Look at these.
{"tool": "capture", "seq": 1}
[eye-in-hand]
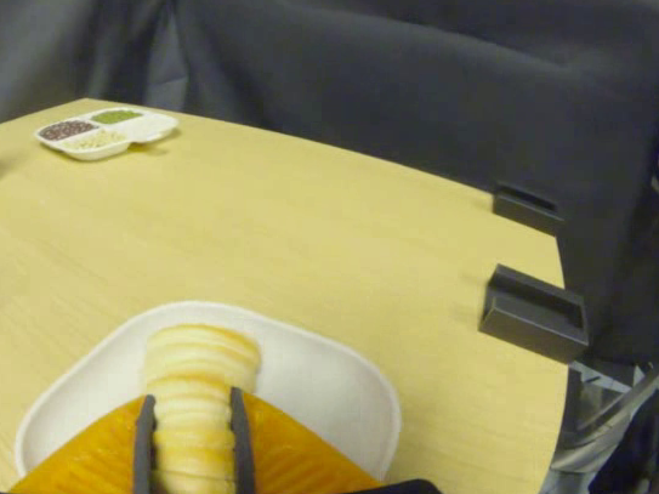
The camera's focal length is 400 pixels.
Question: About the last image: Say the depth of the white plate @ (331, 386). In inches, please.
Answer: The white plate @ (331, 386) sits about 6.8 inches away.

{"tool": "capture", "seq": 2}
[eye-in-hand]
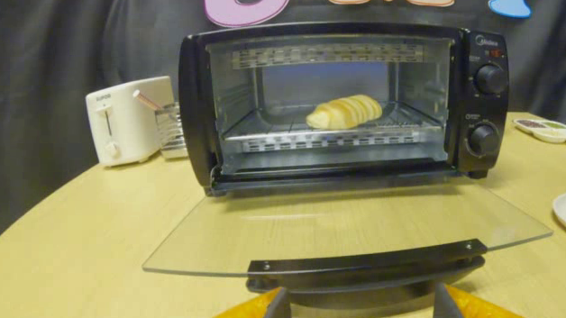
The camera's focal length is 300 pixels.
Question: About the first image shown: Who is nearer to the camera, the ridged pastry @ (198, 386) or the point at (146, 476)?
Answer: Closer: the point at (146, 476)

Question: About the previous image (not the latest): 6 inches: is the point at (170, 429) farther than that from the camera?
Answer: no

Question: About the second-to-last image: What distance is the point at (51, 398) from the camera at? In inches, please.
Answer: About 4.9 inches.

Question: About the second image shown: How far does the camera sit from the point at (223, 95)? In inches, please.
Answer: 13.1 inches from the camera.

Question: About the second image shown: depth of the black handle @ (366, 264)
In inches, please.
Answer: That's 6.0 inches.

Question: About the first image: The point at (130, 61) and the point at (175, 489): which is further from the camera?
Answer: The point at (130, 61) is further away.

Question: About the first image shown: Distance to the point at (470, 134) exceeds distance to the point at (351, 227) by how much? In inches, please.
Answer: The gap is 16.7 inches.

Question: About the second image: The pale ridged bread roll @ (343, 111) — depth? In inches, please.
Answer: Around 12.6 inches.

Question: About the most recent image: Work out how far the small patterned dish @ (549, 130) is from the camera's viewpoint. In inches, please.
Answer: That's 18.1 inches.

